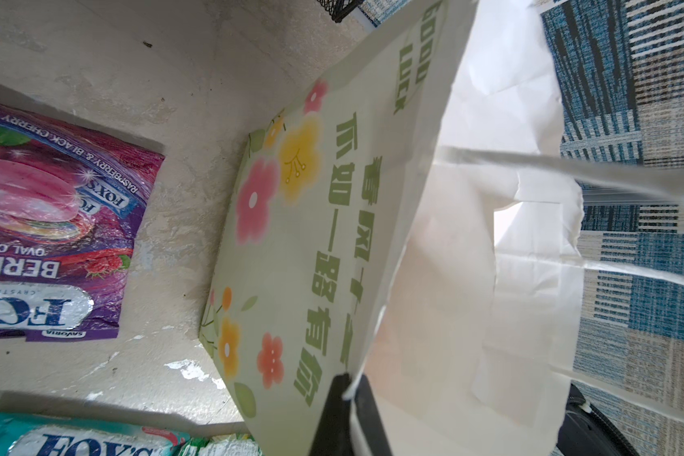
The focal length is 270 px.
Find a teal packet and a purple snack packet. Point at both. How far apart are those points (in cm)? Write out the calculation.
Teal packet: pixel (31, 449), depth ≈ 19.4 cm
Purple snack packet: pixel (63, 181), depth ≈ 19.0 cm
Gap in the image plane ≈ 18.1 cm
Depth gap = 19.4 − 19.0 = 0.4 cm
Distance = √(gap in the image plane² + depth gap²) = √(18.1² + 0.4²) = 18.1 cm
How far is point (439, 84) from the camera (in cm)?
7.9
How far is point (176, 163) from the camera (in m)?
0.256
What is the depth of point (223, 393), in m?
0.293
